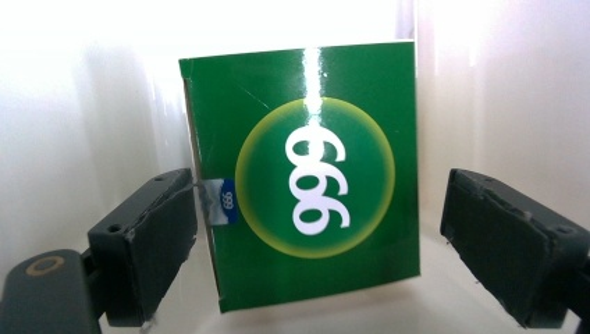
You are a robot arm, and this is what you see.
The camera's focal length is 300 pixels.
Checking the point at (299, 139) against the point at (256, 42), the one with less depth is the point at (299, 139).
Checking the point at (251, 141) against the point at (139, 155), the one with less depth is the point at (251, 141).
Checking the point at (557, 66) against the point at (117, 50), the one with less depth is the point at (117, 50).
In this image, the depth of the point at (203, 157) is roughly 4 inches.
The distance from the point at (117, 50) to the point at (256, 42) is 3 inches.
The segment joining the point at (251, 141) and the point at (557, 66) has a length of 8 inches.
